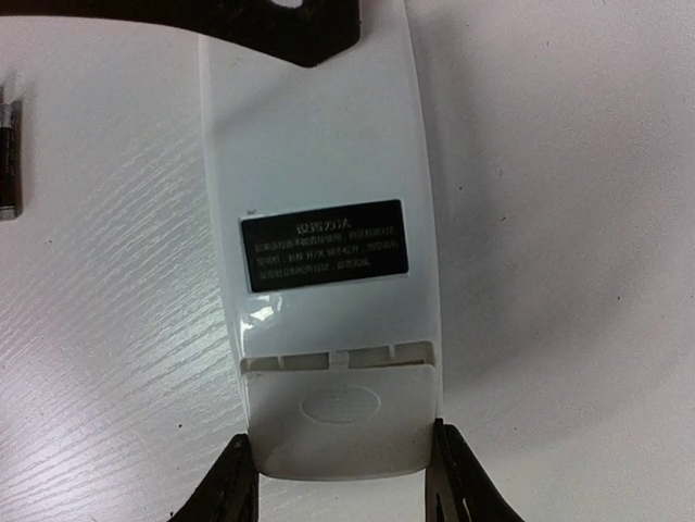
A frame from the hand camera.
The depth at the pale table located at <565, 218> is 10 centimeters.
The longest side of the black label located at <324, 246> is approximately 4 centimeters.
The camera is separated from the battery cover located at <341, 419> by 9 centimeters.
The Euclidean distance from the pale table located at <565, 218> to the black label located at <324, 246> measures 8 centimeters.
In this image, the depth of the black label located at <324, 246> is roughly 8 centimeters.
